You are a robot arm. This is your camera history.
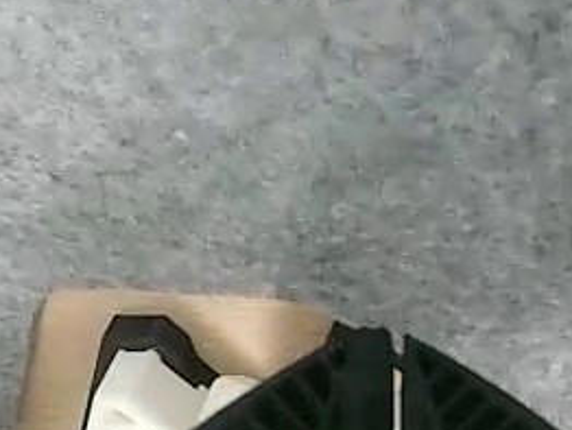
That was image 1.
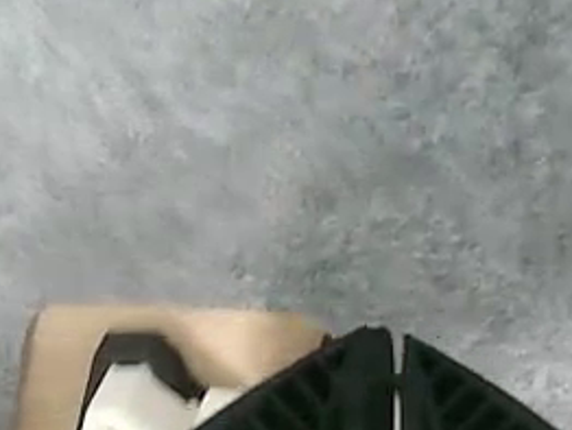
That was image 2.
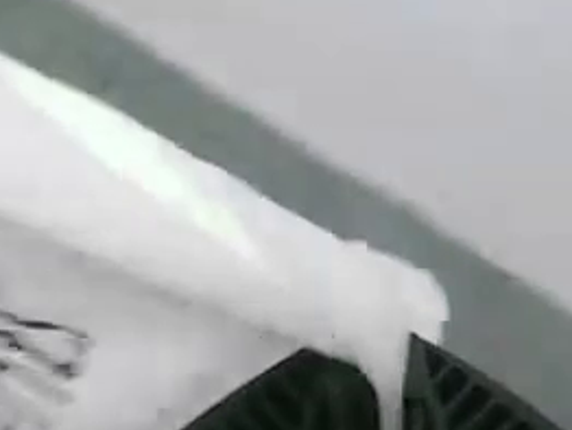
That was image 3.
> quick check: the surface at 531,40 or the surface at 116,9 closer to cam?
the surface at 531,40
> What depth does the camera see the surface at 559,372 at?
approximately 51.6 cm
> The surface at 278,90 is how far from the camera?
approximately 50.9 cm
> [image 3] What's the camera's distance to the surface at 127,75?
approximately 50.3 cm
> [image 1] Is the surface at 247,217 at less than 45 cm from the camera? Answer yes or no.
yes
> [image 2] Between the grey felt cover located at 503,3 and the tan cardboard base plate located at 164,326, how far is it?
approximately 11.5 cm
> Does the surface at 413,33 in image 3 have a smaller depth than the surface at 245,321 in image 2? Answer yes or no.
no
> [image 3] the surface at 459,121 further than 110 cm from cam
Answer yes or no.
no
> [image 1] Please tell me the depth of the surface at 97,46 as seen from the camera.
approximately 18.8 cm
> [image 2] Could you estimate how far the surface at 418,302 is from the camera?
approximately 20.7 cm
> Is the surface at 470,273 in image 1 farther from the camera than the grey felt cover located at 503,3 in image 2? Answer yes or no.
yes
